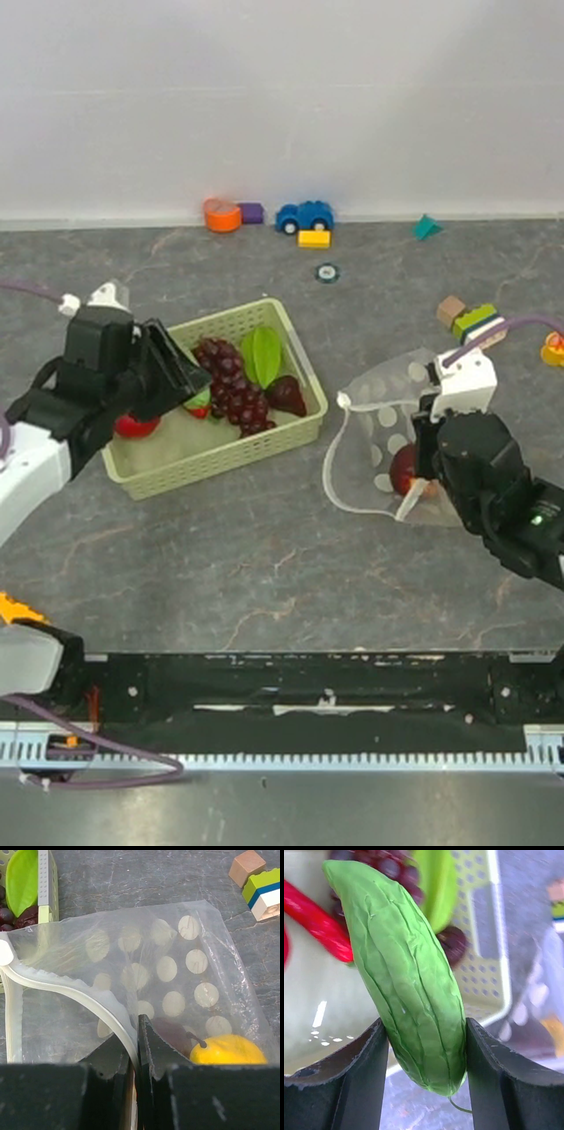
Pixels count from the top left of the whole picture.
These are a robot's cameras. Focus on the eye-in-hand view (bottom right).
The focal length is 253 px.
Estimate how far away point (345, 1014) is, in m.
0.269
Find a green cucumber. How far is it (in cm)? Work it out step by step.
Pixel: (405, 967)
Edges: (366, 988), (445, 954)
Size in the image = sqrt((445 - 366)^2 + (988 - 954)^2) = 86 px
Real size: about 4.0 cm
Depth = focal length * real size / size in the image = 253 * 4.0 / 86 = 11.8 cm
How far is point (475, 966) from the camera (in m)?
0.310
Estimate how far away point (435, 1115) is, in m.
0.358
